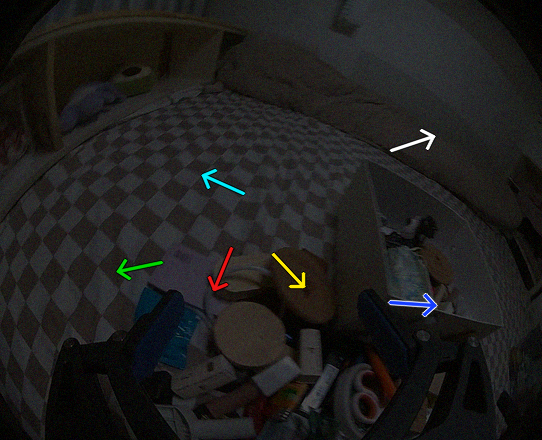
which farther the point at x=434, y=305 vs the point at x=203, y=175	the point at x=203, y=175
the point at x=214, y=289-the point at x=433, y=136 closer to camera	the point at x=214, y=289
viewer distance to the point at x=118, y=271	0.18 meters
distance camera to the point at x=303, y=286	0.21 meters
